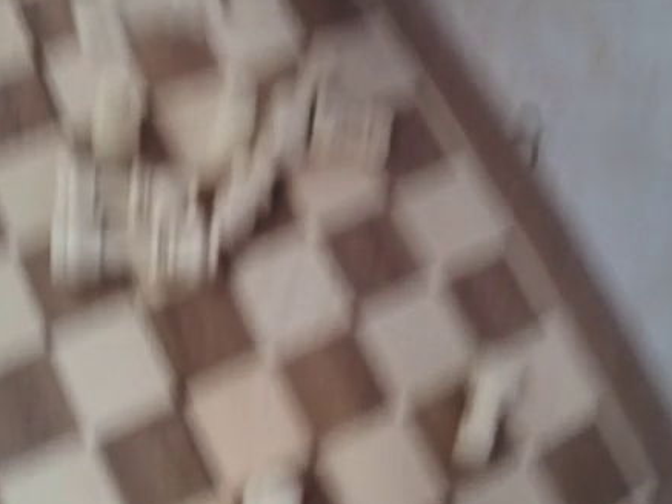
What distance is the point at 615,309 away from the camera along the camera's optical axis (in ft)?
0.855

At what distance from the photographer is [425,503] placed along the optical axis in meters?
0.226

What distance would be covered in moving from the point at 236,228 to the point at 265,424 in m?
0.059

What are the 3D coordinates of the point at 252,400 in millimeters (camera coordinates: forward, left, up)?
(227, 24, -44)

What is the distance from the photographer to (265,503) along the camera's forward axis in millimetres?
193

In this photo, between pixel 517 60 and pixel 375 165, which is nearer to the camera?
pixel 375 165

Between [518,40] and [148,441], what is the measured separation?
0.731ft

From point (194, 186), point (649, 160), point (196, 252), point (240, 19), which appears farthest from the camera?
point (649, 160)

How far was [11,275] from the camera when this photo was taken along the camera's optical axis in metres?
0.226

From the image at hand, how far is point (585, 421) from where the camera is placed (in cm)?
24.4

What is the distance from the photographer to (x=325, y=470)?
22.4cm

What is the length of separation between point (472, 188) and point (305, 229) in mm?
61

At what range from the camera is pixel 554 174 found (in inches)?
11.96

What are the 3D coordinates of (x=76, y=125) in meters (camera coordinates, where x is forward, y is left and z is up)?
(0.247, 0.085, 0.041)

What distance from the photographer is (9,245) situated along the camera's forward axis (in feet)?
0.753

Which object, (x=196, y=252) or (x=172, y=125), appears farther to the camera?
(x=172, y=125)

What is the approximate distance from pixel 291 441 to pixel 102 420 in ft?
0.180

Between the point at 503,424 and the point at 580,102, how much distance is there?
0.150m

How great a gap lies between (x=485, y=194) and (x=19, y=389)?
0.534 feet

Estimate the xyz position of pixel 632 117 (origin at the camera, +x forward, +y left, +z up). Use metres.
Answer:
(0.322, -0.127, 0.057)

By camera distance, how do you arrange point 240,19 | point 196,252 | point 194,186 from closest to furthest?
point 196,252, point 194,186, point 240,19

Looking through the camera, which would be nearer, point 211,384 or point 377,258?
point 211,384

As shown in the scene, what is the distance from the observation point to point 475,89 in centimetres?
28.1
